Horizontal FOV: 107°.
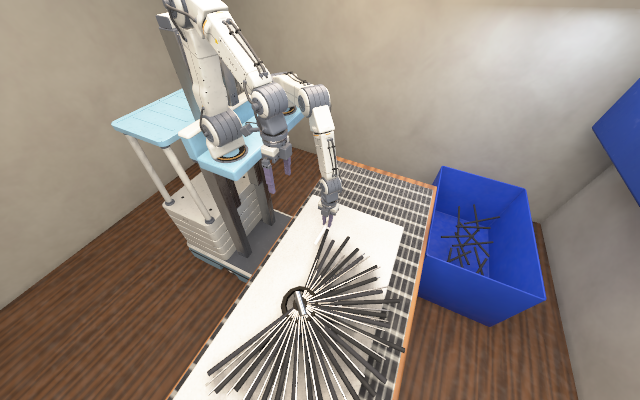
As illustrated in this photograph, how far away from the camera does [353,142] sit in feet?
8.006

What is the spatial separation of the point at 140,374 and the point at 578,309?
2.698m

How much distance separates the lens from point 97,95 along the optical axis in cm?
163.5

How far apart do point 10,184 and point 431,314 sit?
2.747m

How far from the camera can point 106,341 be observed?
56.89 inches

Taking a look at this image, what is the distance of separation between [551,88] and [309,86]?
5.743 feet

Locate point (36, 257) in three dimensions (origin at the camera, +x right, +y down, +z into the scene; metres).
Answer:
(-1.952, 0.396, 1.626)

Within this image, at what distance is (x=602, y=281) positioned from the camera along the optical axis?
56.20 inches

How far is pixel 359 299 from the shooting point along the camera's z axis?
911 mm

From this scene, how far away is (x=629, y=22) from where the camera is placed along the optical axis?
1227mm

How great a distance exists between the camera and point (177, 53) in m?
0.748

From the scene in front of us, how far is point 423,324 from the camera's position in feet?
5.125

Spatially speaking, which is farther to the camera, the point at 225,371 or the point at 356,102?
the point at 356,102

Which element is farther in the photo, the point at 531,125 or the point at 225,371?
the point at 531,125

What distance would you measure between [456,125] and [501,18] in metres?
0.695

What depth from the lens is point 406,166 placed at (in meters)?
2.363

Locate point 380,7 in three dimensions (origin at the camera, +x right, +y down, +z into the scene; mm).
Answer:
(414, -1319, 1618)

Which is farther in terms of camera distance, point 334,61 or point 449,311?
point 334,61

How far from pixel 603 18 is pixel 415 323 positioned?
6.588 feet

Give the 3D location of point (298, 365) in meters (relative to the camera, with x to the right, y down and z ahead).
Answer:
(-0.068, 0.520, 0.742)

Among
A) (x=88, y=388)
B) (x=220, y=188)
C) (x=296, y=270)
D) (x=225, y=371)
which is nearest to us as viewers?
(x=225, y=371)

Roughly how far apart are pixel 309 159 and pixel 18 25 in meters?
2.116

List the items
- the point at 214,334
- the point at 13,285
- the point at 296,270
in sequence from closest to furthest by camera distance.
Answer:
the point at 214,334 < the point at 296,270 < the point at 13,285
